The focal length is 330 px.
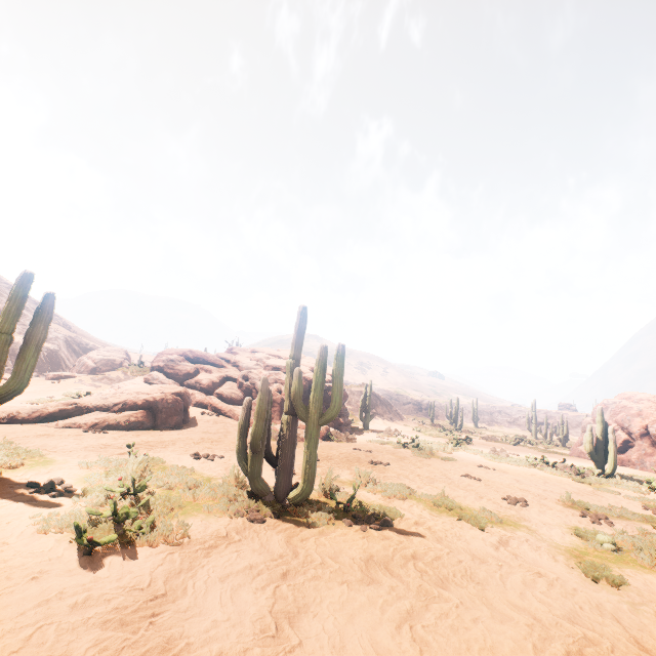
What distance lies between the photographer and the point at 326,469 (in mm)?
9219

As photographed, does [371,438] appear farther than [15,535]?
Yes

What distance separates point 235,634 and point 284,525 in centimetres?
246

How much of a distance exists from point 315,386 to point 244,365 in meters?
14.4

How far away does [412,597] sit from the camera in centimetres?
366

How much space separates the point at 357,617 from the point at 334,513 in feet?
8.83

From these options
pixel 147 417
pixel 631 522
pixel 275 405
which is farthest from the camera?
pixel 275 405

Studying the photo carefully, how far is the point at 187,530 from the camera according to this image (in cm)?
432

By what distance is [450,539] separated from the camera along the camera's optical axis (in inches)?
214

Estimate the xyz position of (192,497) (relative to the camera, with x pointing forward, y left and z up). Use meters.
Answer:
(5.70, 2.36, -2.95)

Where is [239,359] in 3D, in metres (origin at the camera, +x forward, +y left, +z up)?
(20.67, 5.59, -1.97)

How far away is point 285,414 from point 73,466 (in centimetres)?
440

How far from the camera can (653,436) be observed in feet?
64.2

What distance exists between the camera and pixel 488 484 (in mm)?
9945

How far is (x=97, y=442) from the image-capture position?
891 cm

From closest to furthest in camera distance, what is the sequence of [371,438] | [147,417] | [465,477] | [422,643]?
[422,643] < [465,477] < [147,417] < [371,438]

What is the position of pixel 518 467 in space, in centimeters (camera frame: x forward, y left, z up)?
(1406, -815, -600)

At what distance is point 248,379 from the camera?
1838cm

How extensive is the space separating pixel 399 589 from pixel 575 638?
173 cm

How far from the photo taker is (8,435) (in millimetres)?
8422

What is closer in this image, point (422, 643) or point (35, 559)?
point (422, 643)

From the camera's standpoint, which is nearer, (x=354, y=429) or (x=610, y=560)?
(x=610, y=560)

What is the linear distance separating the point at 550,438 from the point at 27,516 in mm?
42061
